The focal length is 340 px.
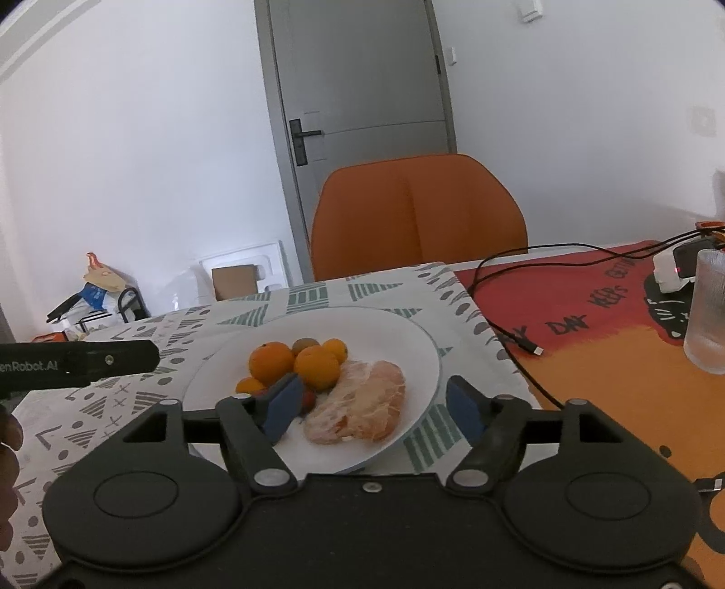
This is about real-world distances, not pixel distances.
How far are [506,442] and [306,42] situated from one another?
1.772 meters

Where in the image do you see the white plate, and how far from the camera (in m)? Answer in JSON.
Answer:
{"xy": [408, 335], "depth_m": 0.281}

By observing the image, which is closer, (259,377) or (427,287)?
(259,377)

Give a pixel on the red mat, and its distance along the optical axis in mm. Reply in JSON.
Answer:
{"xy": [589, 308], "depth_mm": 337}

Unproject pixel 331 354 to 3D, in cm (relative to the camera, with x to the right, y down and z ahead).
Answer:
(-3.4, 4.4, 27.2)

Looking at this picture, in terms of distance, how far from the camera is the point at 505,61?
88.4cm

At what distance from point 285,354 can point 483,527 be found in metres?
0.257

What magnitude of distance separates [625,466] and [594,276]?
443 mm

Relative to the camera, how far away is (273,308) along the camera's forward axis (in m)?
0.446

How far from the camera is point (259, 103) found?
4.479 feet

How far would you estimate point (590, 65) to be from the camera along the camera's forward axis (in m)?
0.536

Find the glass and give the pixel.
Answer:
[707,312]

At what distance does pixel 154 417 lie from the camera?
7.3cm

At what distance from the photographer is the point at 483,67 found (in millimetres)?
1042

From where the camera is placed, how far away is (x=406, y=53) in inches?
52.63

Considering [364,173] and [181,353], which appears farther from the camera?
[364,173]

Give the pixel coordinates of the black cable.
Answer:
[507,335]

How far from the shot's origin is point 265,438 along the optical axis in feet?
0.230

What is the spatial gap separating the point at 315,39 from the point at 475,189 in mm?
1247

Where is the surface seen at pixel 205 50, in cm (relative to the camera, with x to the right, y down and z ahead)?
(-83.8, -125.3, 119.2)

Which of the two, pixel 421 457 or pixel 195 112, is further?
pixel 195 112
